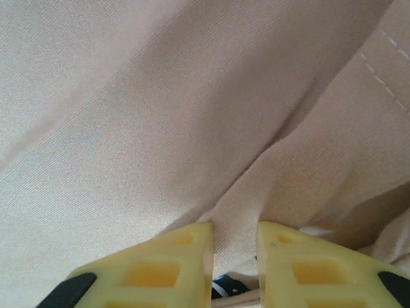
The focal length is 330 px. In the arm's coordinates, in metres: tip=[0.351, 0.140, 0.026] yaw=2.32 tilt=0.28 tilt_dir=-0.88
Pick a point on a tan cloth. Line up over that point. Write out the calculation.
Tan cloth: pixel (172, 64)
Going straight down, the gripper lands at: (238, 228)
Offset right in the image ~ -0.020 m
Offset up in the image ~ 0.046 m
Image right, in the arm's axes = (cos(yaw), sin(yaw)) = (cos(2.32), sin(2.32)) = (-0.681, 0.732)
Image up, in the arm's axes = (-sin(yaw), cos(yaw)) = (-0.732, -0.681)
Move = offset right * image right + offset up * image up = -0.020 * (-0.681, 0.732) + 0.046 * (-0.732, -0.681) = (-0.020, -0.046) m
New position = tip + move = (0.351, 0.140) + (-0.020, -0.046) = (0.331, 0.094) m
Length of the move = sqrt((-0.020)**2 + (-0.046)**2) = 0.050 m
Lined up before moving (within 0.02 m)? 0.050 >= 0.02, so no
